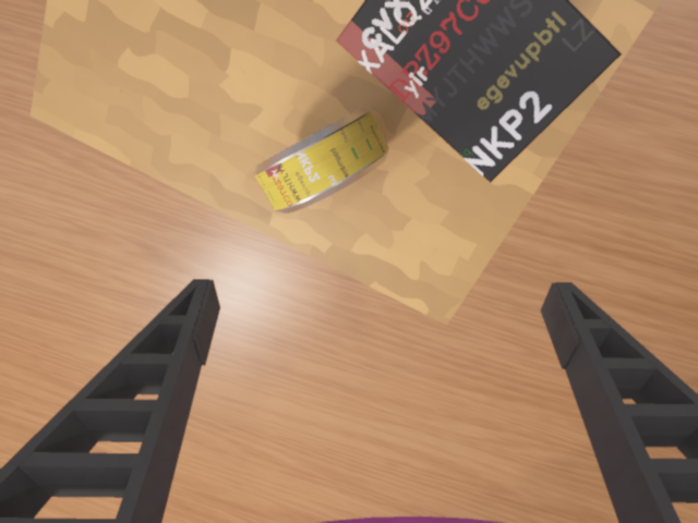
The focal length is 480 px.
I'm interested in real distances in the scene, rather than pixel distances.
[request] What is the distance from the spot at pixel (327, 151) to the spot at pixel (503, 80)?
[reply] 5.6 inches
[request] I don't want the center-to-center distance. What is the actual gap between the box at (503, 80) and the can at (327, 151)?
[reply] 1.3 inches
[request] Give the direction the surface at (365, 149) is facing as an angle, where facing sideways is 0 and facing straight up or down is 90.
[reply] 35°
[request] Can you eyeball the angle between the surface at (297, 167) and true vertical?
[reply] 88°
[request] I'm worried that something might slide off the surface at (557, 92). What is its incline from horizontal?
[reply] 0°
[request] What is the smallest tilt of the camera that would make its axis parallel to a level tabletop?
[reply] 65°
